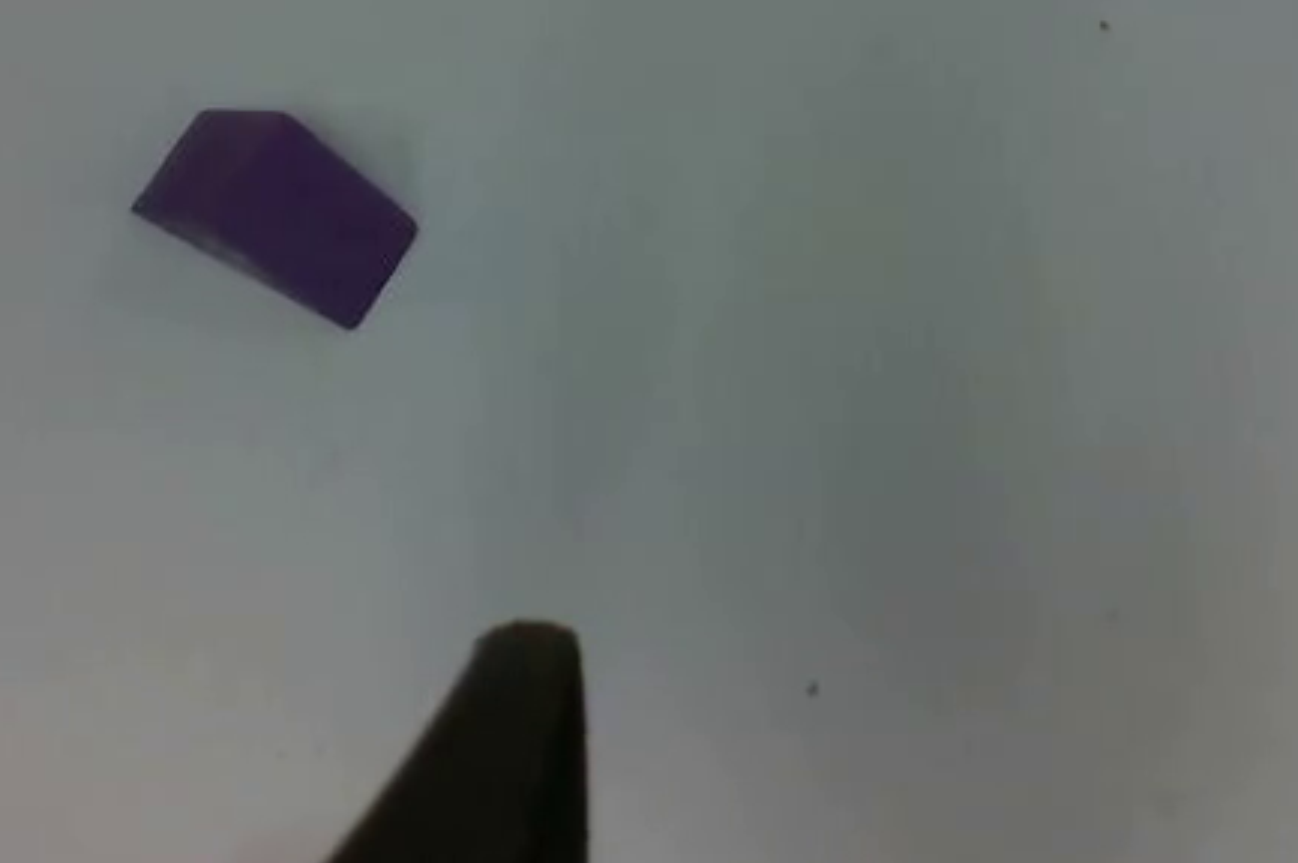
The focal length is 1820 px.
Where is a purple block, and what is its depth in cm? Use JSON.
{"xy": [244, 190], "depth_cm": 37.5}
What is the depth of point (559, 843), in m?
0.094
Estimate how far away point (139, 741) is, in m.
0.369
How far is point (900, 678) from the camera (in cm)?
37.5
